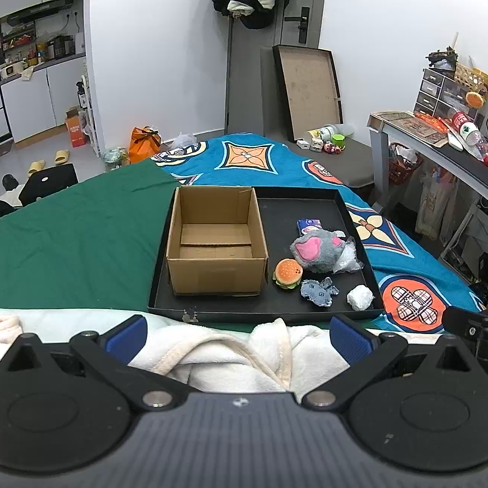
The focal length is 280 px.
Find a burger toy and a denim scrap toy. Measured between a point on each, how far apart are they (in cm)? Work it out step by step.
Burger toy: pixel (288, 274), depth ≈ 45.7 cm
Denim scrap toy: pixel (320, 293), depth ≈ 44.2 cm
Offset in the image plane ≈ 6.0 cm
Depth offset = 45.7 - 44.2 = 1.5 cm
Straight-line distance = √(offset in the image plane² + depth offset²) = √(6.0² + 1.5²) = 6.2 cm
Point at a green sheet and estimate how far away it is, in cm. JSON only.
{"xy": [55, 244], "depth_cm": 52.6}
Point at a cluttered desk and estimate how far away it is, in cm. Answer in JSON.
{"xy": [468, 161], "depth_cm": 45.1}
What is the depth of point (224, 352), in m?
0.32
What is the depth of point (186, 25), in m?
1.22
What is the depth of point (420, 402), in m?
0.05
